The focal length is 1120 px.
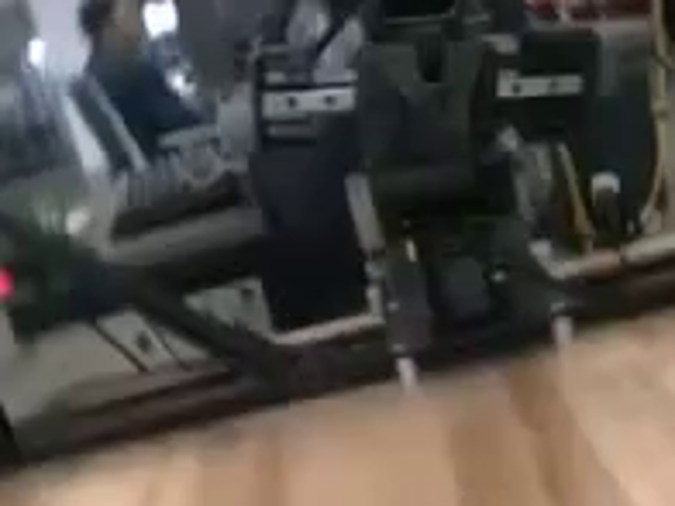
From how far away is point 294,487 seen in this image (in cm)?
63.6

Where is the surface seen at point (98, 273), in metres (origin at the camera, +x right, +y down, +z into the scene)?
(-0.172, 0.016, 0.793)

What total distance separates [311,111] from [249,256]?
0.618 meters

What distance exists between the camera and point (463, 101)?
0.592 m

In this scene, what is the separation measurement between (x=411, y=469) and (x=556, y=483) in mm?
94

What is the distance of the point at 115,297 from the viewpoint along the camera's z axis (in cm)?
79.1

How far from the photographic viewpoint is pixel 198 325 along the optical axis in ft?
2.608

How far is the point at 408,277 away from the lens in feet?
2.556

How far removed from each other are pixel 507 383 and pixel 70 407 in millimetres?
370

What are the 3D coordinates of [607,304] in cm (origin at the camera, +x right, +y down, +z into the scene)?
(18.7, 3.7, 77.7)

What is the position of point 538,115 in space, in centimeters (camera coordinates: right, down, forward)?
(11.0, -7.4, 62.7)

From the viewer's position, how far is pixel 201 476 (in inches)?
27.24

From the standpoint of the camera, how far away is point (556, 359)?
72.1 cm

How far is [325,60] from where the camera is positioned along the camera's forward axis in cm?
61.9

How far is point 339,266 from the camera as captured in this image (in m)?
1.230
